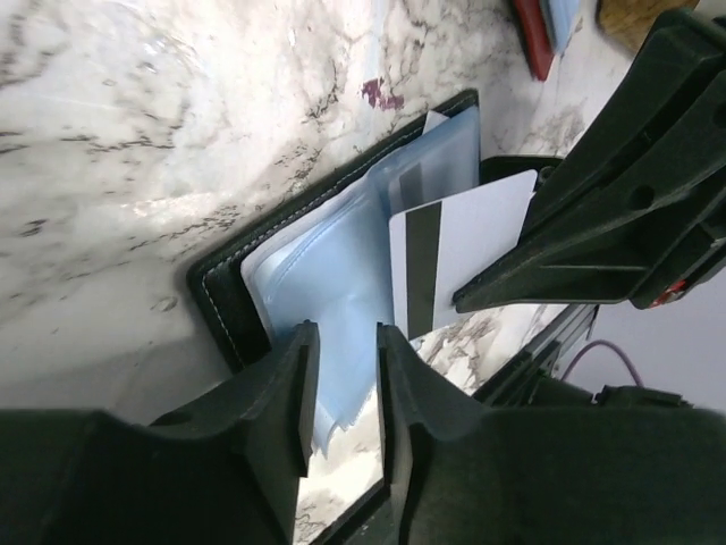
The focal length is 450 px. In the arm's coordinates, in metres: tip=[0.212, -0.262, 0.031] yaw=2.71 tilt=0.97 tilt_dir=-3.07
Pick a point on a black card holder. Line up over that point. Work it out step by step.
Black card holder: pixel (220, 292)
Where the gripper would land: (318, 321)
Gap right in the picture: about -0.035 m
Gap up in the picture: about 0.025 m
Picture right, in the arm's axes = (cos(yaw), sin(yaw)) = (cos(2.71), sin(2.71)) = (-0.908, 0.418)
Picture up, in the arm's axes = (-sin(yaw), cos(yaw)) = (-0.418, -0.908)
Move = gap right * picture right + gap up * picture up = -0.035 * (-0.908, 0.418) + 0.025 * (-0.418, -0.908) = (0.021, -0.037) m
Goal = tip + move = (0.212, -0.262) + (0.021, -0.037) = (0.233, -0.299) m
Distance to move = sqrt(0.021^2 + (-0.037)^2) = 0.043 m
Lined up to begin with (within 0.02 m)? 0.043 >= 0.02, so no
